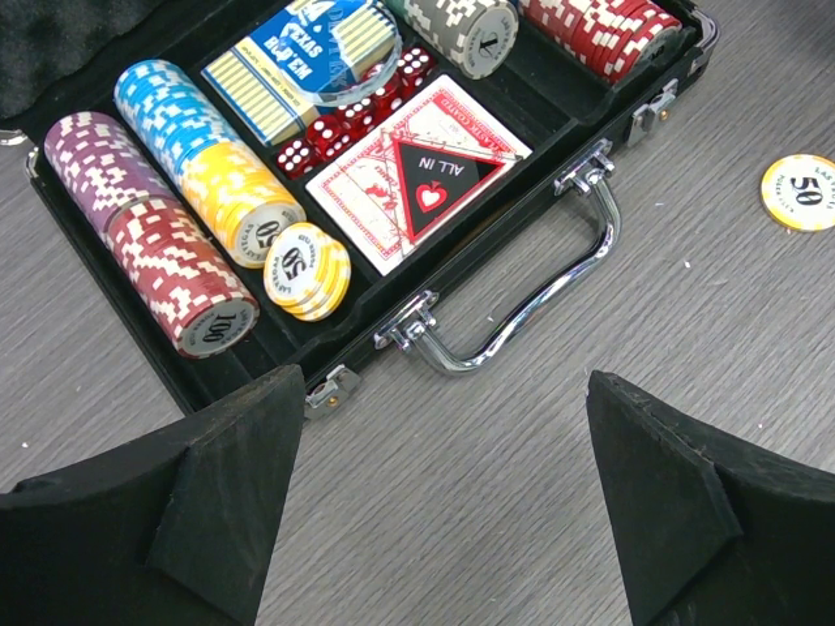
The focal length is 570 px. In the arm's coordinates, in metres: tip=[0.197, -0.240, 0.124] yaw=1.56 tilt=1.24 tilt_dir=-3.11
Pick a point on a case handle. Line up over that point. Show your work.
Case handle: pixel (410, 329)
Where the gripper would land: (478, 442)
Offset right in the picture ≈ -0.024 m
Offset up in the picture ≈ 0.043 m
Picture right, in the arm's axes = (cos(yaw), sin(yaw)) = (cos(1.56), sin(1.56)) = (0.011, 1.000)
Picture up, in the arm's axes = (-sin(yaw), cos(yaw)) = (-1.000, 0.011)
Move = offset right * picture right + offset up * picture up = -0.024 * (0.011, 1.000) + 0.043 * (-1.000, 0.011) = (-0.043, -0.024) m
Goal = tip + move = (0.197, -0.240) + (-0.043, -0.024) = (0.154, -0.264) m
Length of the move = sqrt((-0.043)^2 + (-0.024)^2) = 0.049 m
Already lined up (within 0.02 m)? 0.049 >= 0.02, so no
